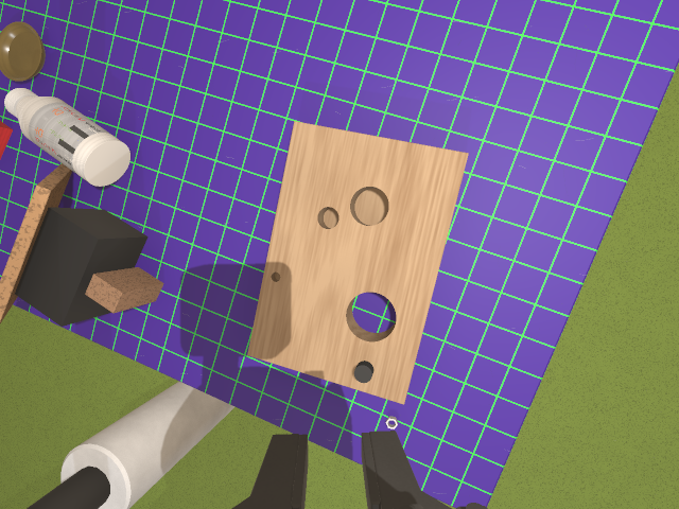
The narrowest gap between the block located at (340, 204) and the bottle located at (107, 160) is 17.2 centimeters.
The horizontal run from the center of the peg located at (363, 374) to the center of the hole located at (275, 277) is 11.3 centimeters.
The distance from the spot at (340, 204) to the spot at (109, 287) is 22.1 centimeters.
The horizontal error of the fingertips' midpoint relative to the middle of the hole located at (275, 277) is 10.6 centimeters.
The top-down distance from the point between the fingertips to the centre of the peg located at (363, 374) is 6.1 centimeters.
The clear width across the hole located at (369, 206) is 3.3 centimeters.
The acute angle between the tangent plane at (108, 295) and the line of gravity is 90 deg.
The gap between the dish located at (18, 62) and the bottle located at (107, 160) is 2.3 centimeters.
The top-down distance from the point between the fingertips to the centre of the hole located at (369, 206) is 8.6 centimeters.
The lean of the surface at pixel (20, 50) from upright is 90 deg.
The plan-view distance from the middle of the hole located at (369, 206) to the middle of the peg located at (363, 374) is 14.1 centimeters.
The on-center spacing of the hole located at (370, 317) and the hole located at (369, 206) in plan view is 9.4 centimeters.
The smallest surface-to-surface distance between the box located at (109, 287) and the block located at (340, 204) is 11.6 centimeters.
